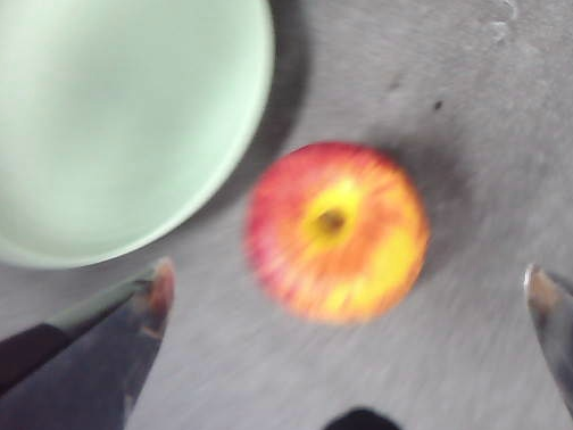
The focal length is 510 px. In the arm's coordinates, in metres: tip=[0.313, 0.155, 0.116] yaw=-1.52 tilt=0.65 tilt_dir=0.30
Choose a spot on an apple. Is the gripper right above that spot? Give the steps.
Apple: at (338, 231)
Going straight down, the gripper lands at: (375, 286)
Gap right in the picture ~ -0.013 m
Gap up in the picture ~ 0.020 m
Picture right, in the arm's axes = (cos(yaw), sin(yaw)) = (cos(-1.52), sin(-1.52)) = (0.051, -0.999)
Picture up, in the arm's axes = (-sin(yaw), cos(yaw)) = (0.999, 0.051)
Move = gap right * picture right + gap up * picture up = -0.013 * (0.051, -0.999) + 0.020 * (0.999, 0.051) = (0.019, 0.014) m
Goal = tip + move = (0.313, 0.155) + (0.019, 0.014) = (0.332, 0.169) m
Length of the move = sqrt(0.019**2 + 0.014**2) = 0.024 m
Lined up (within 0.02 m)? 0.024 >= 0.02, so no
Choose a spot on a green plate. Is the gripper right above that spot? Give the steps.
Green plate: at (129, 33)
Going straight down, the gripper lands at: (375, 286)
Gap right in the picture ~ -0.150 m
Gap up in the picture ~ 0.144 m
Picture right, in the arm's axes = (cos(yaw), sin(yaw)) = (cos(-1.52), sin(-1.52)) = (0.051, -0.999)
Picture up, in the arm's axes = (-sin(yaw), cos(yaw)) = (0.999, 0.051)
Move = gap right * picture right + gap up * picture up = -0.150 * (0.051, -0.999) + 0.144 * (0.999, 0.051) = (0.136, 0.157) m
Goal = tip + move = (0.313, 0.155) + (0.136, 0.157) = (0.449, 0.312) m
Length of the move = sqrt(0.136**2 + 0.157**2) = 0.208 m
Lined up (within 0.02 m)? 0.208 >= 0.02, so no
